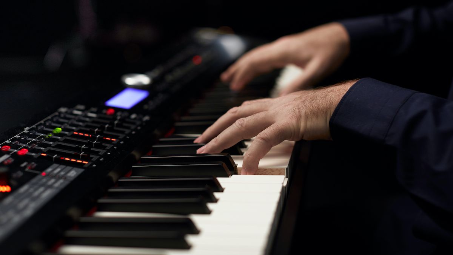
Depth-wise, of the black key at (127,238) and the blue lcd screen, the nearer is the black key.
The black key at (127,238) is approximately 1.0cm in width.
